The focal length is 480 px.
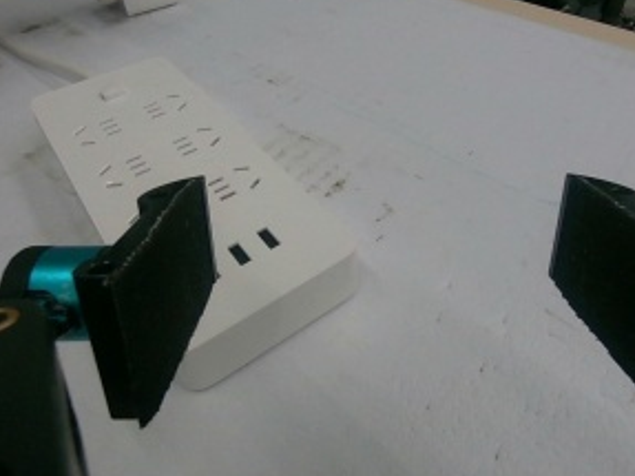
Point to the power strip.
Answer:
(198, 167)

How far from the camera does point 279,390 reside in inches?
7.47

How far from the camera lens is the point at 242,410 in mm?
186

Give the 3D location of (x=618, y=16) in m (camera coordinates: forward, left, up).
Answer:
(1.515, -0.995, 0.732)

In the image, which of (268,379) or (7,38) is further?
(7,38)

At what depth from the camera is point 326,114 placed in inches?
12.40

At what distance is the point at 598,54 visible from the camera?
1.145ft

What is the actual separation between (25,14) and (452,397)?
19.65 inches

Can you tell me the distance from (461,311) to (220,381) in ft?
0.35

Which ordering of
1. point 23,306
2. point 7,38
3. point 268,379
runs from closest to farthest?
point 23,306
point 268,379
point 7,38

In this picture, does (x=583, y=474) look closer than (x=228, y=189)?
Yes

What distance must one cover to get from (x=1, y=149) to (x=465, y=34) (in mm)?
344

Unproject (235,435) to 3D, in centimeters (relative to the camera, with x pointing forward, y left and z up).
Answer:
(18.0, 3.0, -7.3)

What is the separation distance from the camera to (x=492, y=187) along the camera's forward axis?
25.9cm

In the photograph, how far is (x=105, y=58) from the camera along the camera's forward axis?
0.39 meters

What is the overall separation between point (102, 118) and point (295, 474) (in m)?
0.21

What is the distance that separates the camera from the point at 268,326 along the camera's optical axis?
0.623 ft

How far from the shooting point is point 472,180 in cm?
26.3
